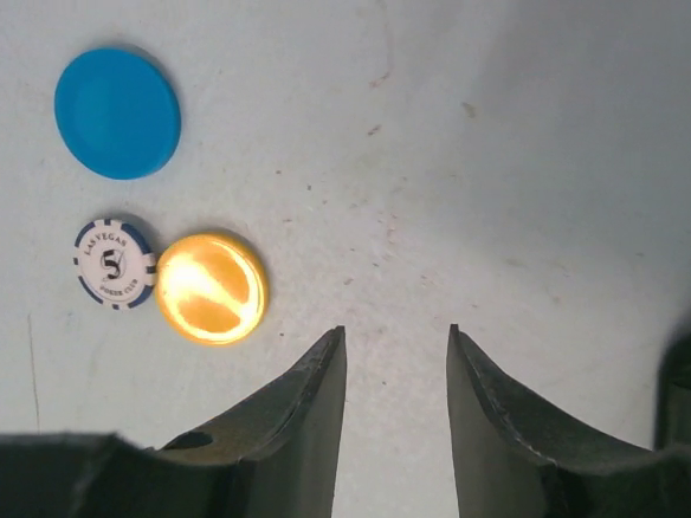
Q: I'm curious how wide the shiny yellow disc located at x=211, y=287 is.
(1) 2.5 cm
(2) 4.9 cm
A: 2
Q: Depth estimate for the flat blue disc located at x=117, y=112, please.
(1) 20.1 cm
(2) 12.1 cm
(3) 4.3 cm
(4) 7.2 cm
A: 1
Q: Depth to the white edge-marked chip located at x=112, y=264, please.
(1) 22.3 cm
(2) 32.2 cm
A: 1
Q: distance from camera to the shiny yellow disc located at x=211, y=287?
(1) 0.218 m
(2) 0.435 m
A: 1
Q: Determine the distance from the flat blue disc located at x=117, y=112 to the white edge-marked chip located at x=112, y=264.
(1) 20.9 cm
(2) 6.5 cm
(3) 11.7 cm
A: 2
